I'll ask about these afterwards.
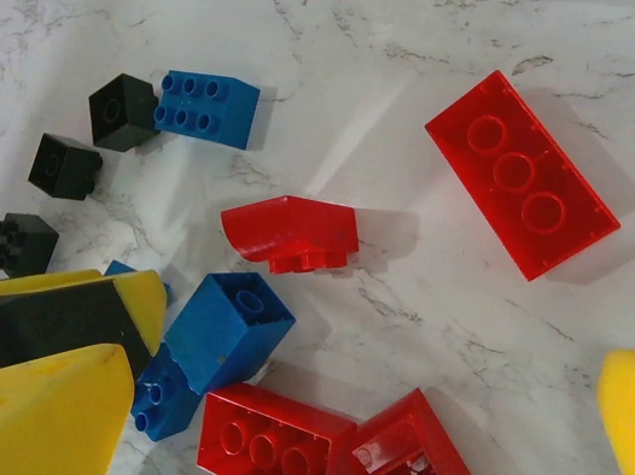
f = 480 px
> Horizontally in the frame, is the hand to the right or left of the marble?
left
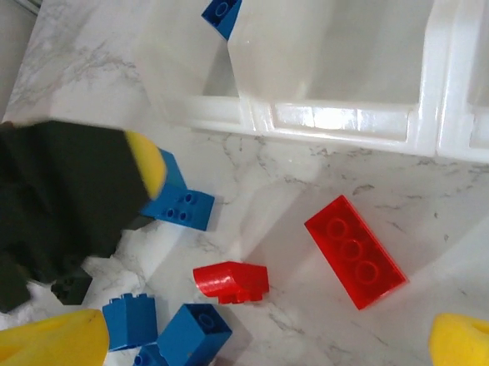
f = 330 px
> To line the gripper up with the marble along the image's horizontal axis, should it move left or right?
right
